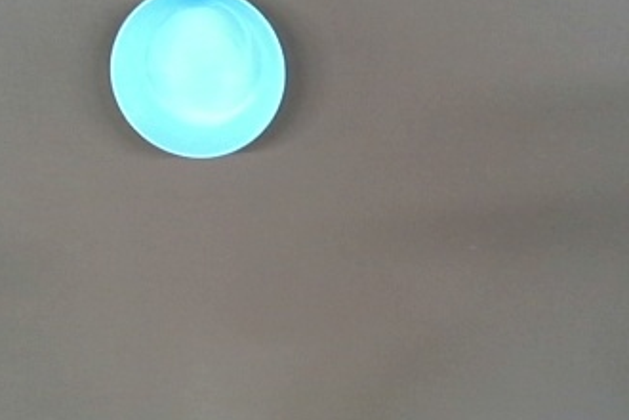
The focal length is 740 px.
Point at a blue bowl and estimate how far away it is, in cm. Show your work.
Pixel: (199, 60)
Endpoints: (111, 71), (284, 71)
Size in pixels = 284 − 111 = 173 px
Actual size ≈ 12.1 cm
Distance = focal length × actual size ÷ size in pixels = 740 × 12.1 ÷ 173 = 51.8 cm
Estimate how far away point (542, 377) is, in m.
0.644
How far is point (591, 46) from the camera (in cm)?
55.6
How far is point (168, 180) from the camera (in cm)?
57.8
